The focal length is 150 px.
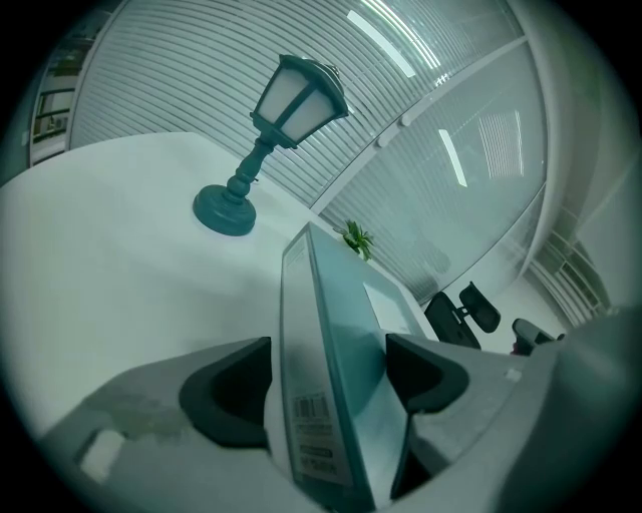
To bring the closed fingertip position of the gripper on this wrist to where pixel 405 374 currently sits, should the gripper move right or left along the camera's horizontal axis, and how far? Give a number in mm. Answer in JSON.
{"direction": "right", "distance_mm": 31}

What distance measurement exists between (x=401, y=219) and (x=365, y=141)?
1.013 ft

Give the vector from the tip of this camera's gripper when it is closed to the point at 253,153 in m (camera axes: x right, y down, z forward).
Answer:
(-0.075, -0.153, 0.008)

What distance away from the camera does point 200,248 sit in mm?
109

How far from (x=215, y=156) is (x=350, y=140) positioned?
0.331m

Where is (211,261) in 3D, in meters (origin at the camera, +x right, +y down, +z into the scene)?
(-0.096, 0.001, 0.111)

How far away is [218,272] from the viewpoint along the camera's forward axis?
11.1cm

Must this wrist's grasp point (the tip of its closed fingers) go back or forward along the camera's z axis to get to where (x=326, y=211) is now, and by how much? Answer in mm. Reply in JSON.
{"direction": "forward", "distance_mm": 363}

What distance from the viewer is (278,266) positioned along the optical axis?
172 mm

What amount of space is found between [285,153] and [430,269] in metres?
0.887

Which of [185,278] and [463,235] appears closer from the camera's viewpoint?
[185,278]

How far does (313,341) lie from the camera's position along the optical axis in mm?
92

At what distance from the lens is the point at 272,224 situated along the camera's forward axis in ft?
0.729

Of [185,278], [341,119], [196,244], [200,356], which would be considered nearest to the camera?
[200,356]

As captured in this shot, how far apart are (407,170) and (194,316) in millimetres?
579

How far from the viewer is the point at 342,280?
10.9 cm

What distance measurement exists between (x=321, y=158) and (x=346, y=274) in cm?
37.8

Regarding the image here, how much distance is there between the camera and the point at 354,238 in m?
0.281

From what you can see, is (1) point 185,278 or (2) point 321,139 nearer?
(1) point 185,278

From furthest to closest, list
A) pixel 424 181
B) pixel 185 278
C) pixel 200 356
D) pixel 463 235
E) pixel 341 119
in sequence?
pixel 463 235 → pixel 424 181 → pixel 341 119 → pixel 185 278 → pixel 200 356

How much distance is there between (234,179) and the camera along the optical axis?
12.9cm

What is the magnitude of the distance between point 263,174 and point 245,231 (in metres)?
0.289

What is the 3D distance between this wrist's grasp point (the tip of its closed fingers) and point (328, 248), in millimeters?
63

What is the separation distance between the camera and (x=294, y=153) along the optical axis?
0.347 m

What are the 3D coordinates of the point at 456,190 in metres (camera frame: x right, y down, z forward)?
(0.532, -0.276, 0.462)

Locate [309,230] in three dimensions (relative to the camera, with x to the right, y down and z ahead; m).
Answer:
(-0.012, -0.024, 0.124)

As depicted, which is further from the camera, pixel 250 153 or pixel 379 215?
pixel 379 215
